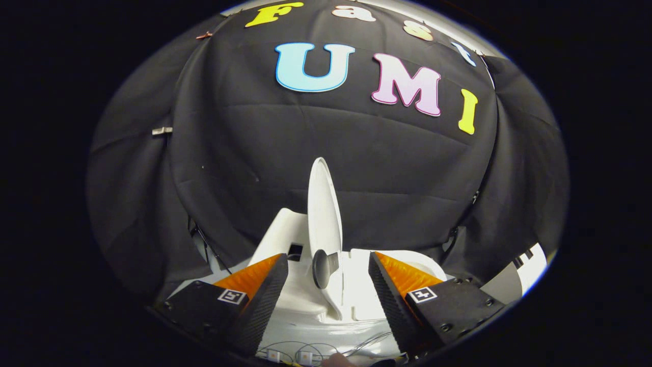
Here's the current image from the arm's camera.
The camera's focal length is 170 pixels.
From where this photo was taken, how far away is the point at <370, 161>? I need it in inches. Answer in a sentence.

The point at <370, 161> sits 28.0 in from the camera.

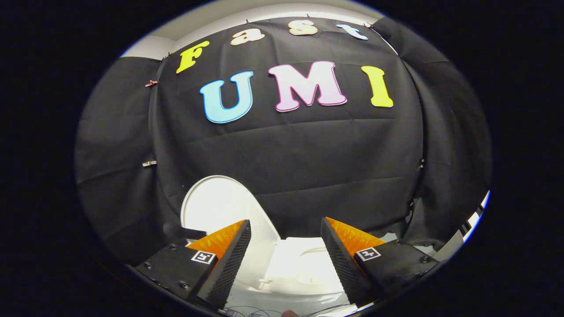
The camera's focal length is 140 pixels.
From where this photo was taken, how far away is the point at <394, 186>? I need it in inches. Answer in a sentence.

The point at <394, 186> sits 28.8 in from the camera.

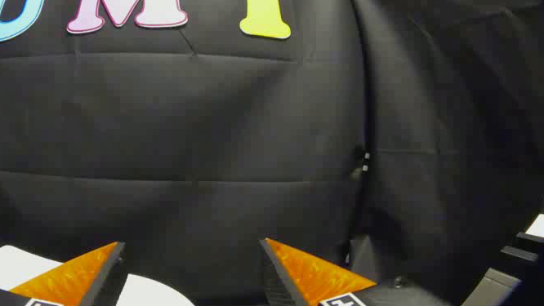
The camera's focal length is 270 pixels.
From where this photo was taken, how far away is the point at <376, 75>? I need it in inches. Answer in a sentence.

The point at <376, 75> sits 32.1 in from the camera.

